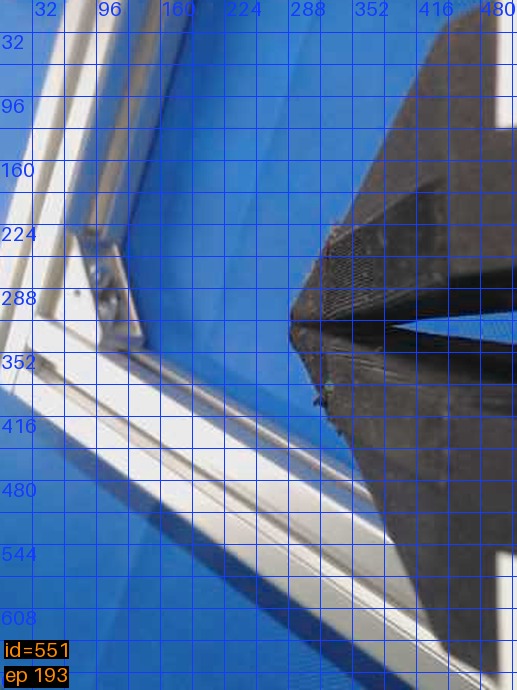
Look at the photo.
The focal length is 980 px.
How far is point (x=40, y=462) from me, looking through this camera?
37.2 cm.
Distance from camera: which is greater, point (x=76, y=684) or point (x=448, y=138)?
Point (x=76, y=684).
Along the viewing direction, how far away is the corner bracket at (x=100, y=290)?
33.1 cm.
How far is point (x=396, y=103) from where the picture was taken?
27.4 cm.
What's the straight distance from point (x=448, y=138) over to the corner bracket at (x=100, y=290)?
26.4 cm.
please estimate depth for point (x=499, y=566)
7.1 cm.
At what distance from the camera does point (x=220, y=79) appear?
32.2 cm.
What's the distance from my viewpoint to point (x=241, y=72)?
31.6 cm.
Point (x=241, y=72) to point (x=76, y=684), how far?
22.1 cm.
